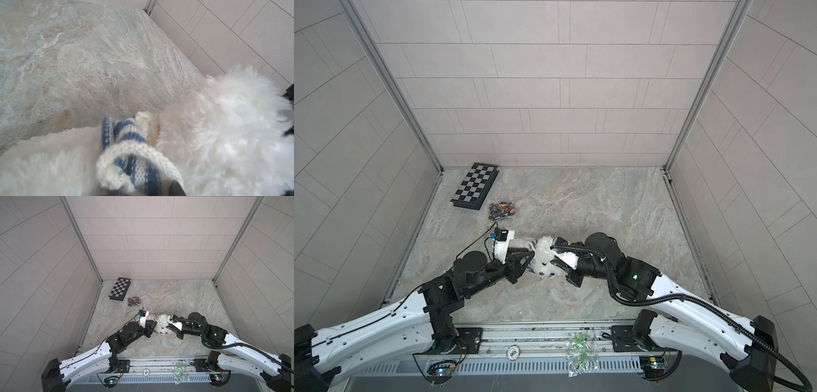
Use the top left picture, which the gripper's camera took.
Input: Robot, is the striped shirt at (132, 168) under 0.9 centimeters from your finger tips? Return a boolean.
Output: False
